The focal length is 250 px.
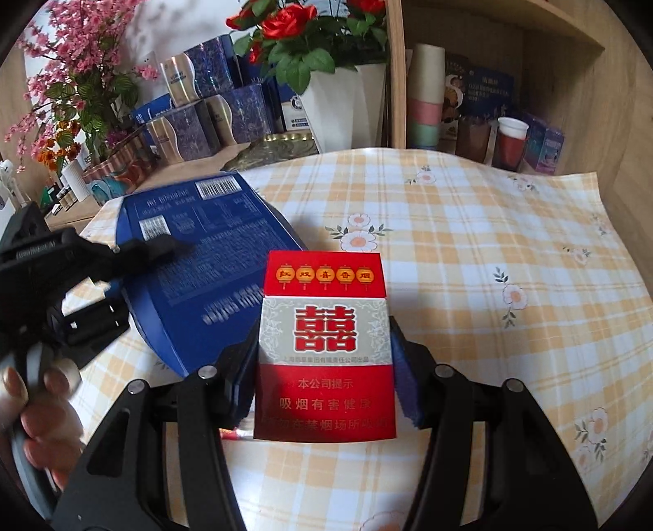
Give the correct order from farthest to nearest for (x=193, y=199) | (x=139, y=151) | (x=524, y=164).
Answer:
1. (x=139, y=151)
2. (x=524, y=164)
3. (x=193, y=199)

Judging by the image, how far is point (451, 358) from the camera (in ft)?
0.577

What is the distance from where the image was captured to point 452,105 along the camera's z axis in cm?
45.1

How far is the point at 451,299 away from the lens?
0.213 metres

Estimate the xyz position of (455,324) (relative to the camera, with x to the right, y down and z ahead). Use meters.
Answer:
(0.111, 0.051, 0.195)

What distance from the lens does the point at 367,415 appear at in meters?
0.086

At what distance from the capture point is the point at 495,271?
8.82 inches

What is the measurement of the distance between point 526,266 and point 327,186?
28.6 centimetres

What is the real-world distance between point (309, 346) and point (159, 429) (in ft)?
0.223

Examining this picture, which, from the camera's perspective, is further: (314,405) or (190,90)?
(190,90)

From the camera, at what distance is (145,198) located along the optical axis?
0.155 metres

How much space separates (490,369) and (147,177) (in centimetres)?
92.9

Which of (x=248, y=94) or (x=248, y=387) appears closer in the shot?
(x=248, y=387)

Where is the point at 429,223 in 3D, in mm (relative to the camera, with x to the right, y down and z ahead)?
(123, -49, 282)

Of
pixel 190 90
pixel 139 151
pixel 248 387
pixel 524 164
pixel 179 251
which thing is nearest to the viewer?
pixel 248 387

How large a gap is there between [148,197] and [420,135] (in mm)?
417

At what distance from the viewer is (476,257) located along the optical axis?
0.240 metres

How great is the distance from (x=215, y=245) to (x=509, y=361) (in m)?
0.250

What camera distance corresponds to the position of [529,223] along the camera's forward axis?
0.874ft

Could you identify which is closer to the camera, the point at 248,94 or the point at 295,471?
the point at 295,471

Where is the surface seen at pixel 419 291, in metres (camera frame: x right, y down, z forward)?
(0.086, 0.024, 0.223)

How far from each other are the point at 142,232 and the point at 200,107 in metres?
0.582

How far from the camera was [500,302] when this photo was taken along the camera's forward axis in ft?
0.656
